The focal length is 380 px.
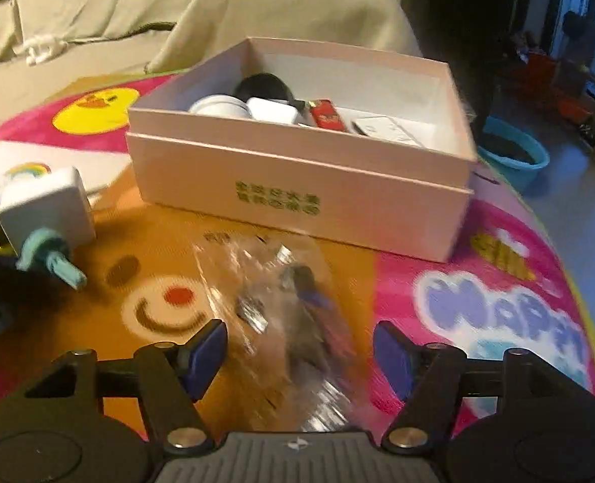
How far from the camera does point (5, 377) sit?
0.14 metres

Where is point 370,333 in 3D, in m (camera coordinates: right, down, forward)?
(0.035, 0.044, 0.174)

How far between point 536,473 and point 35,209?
23.4 cm

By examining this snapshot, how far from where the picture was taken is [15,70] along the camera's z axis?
2.637 ft

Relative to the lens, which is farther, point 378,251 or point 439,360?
point 378,251

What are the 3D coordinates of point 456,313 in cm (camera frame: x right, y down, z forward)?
(8.4, 3.8, 18.4)

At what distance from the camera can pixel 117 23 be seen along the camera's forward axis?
0.95m

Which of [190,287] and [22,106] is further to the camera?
[22,106]

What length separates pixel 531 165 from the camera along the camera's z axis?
1.09 metres

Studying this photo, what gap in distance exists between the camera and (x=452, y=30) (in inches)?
29.10

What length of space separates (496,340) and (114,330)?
0.634 feet

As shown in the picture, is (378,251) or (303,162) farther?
(378,251)

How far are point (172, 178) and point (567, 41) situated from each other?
289.7 cm

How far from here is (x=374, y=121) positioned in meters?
0.33

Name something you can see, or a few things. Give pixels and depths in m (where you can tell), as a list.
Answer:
- beige covered sofa (141, 0): 0.902 m
- teal basin (514, 154)

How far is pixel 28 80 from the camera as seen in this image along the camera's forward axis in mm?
714

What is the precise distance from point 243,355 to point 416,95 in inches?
11.65

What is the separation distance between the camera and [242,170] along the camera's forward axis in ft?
0.66
